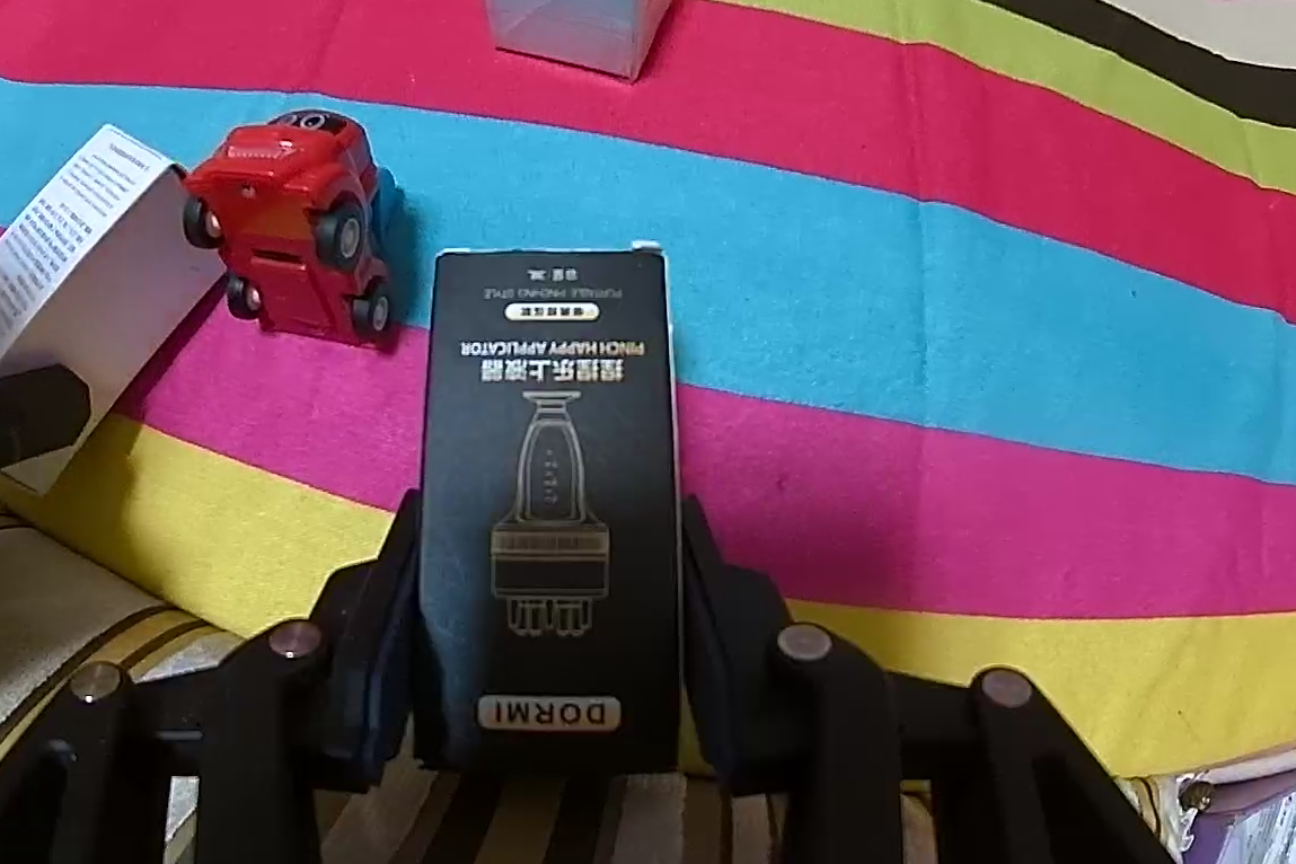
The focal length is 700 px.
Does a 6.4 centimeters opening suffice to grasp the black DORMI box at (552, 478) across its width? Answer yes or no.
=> Yes
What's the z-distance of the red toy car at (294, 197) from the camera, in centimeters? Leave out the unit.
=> 11.7
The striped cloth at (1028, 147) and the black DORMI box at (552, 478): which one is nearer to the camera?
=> black DORMI box
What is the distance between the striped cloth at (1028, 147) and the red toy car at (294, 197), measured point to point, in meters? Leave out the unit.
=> 0.207
